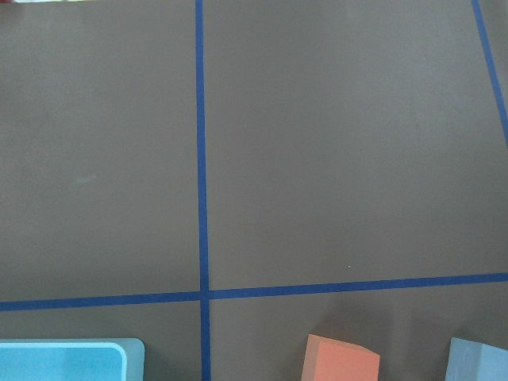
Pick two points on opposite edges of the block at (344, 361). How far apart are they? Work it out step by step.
Physical size: about 7.7 cm
Edge pixels: (304, 357), (379, 365)
Size in the image = sqrt((379 - 304)^2 + (365 - 357)^2) = 75 px
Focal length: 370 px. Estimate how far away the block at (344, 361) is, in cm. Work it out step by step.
Depth = focal length * physical size / size in the image = 370 * 7.7 / 75 = 38.0 cm
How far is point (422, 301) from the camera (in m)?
0.428
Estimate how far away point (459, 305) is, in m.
0.429
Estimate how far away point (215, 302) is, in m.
0.418
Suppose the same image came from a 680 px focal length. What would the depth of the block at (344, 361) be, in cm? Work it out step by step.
Depth = focal length * physical size / size in the image = 680 * 7.7 / 75 = 69.8 cm
